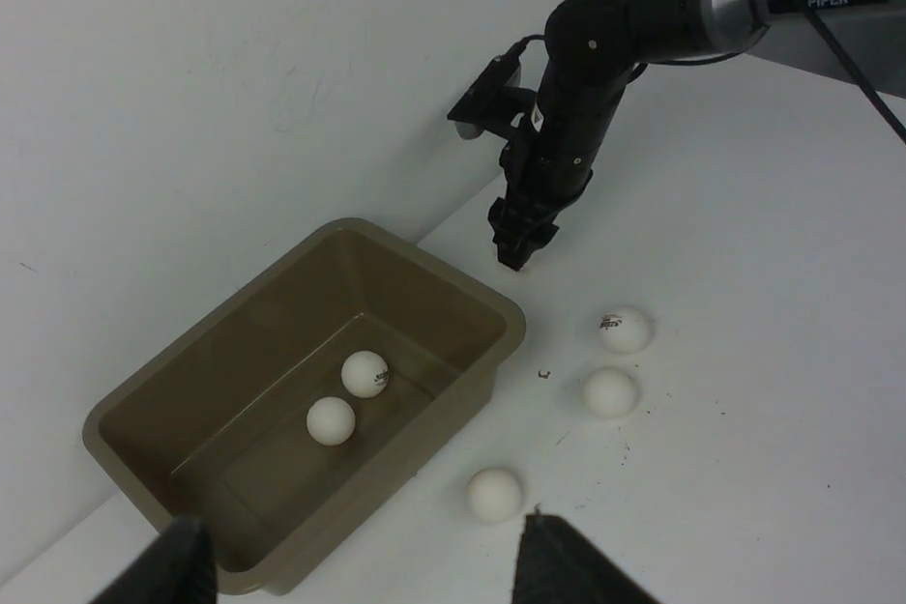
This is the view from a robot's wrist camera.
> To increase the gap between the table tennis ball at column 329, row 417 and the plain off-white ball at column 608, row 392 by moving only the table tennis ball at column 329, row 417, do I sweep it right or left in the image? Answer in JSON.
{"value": "left"}
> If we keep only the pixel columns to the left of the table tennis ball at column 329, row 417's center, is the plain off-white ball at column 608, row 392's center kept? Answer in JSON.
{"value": "no"}
